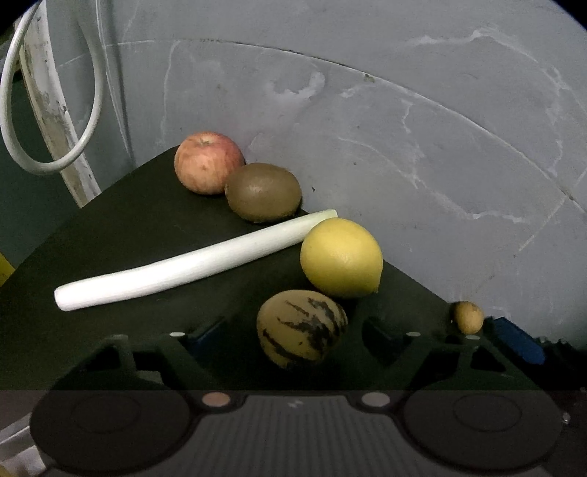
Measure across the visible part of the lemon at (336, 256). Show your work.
Actual size ≈ 5.6 cm
Endpoints: (301, 249), (382, 267)
Apparent size = sqrt((382 - 301)^2 + (267 - 249)^2) = 83 px
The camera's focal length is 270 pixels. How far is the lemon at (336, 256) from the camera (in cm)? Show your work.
Distance from the camera = focal length * actual size / apparent size = 270 * 5.6 / 83 = 18.2 cm
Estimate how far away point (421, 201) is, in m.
0.17
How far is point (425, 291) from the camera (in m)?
0.22
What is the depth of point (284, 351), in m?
0.14
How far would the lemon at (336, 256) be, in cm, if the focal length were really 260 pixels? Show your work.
Distance from the camera = focal length * actual size / apparent size = 260 * 5.6 / 83 = 17.5 cm
